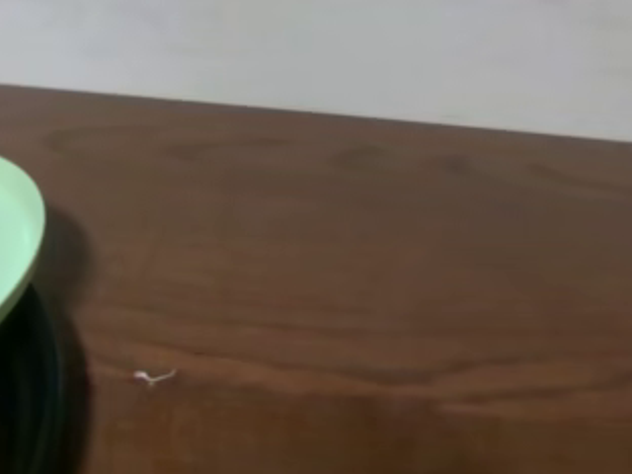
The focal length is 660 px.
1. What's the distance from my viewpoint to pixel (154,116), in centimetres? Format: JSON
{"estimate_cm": 57.9}
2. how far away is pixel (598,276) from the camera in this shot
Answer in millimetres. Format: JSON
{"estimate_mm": 427}
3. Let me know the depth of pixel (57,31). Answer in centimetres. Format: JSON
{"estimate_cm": 59.1}
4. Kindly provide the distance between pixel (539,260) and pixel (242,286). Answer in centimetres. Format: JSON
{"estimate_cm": 19.7}
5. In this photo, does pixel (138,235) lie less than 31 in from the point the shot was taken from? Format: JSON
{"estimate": true}
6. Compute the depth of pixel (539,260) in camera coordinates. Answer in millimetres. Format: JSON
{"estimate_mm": 438}
